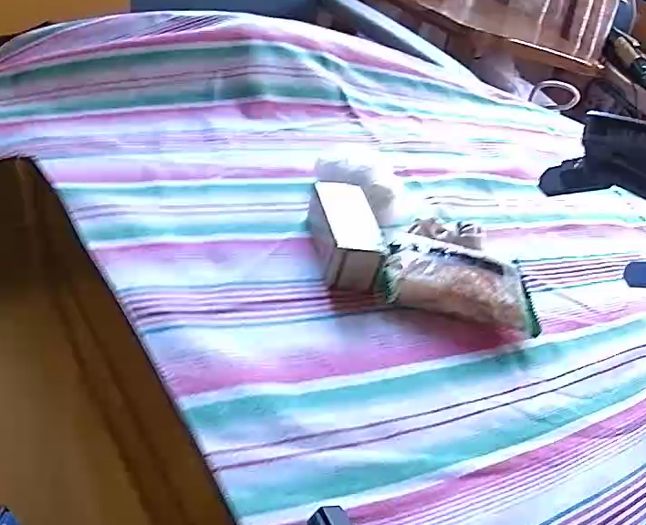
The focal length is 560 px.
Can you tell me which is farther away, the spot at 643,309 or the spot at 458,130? spot at 458,130
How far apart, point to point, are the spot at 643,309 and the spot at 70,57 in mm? 532
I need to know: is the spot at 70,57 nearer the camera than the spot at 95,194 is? No
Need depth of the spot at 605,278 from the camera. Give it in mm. 440
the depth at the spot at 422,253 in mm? 339
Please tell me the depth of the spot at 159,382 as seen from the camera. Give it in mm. 174
